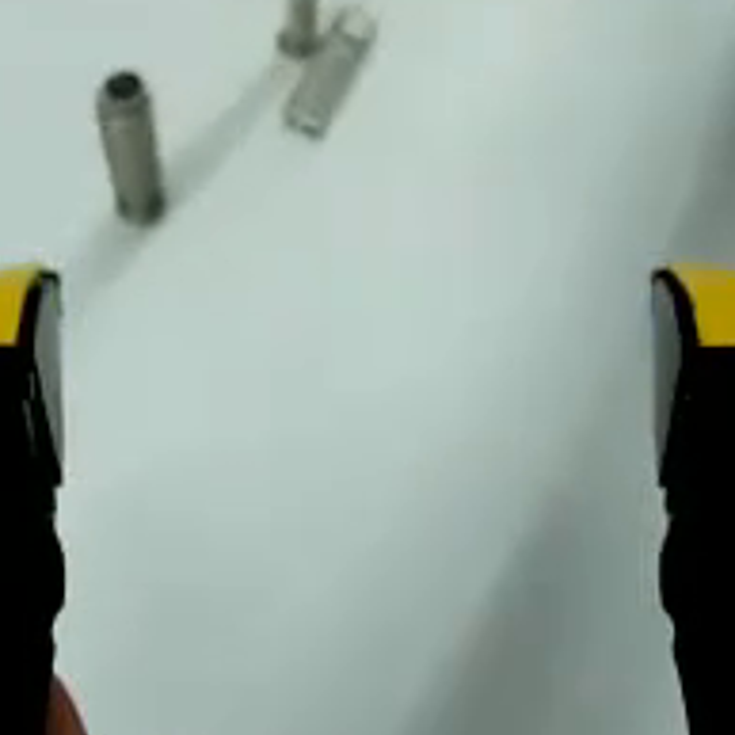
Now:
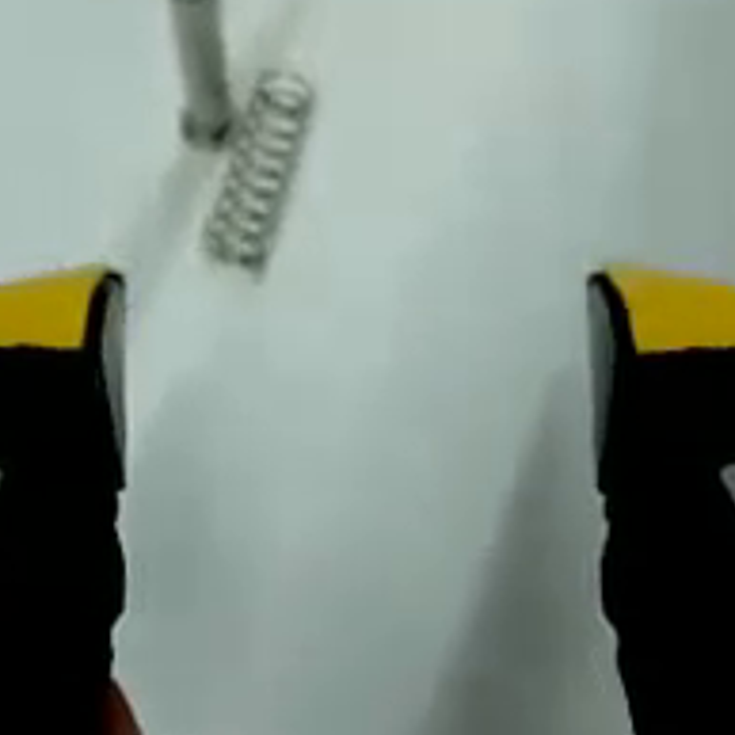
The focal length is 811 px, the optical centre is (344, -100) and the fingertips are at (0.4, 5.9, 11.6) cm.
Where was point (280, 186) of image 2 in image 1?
[339, 91]
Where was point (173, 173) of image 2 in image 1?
[263, 74]
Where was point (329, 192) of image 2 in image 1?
[380, 103]
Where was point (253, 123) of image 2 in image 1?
[325, 47]
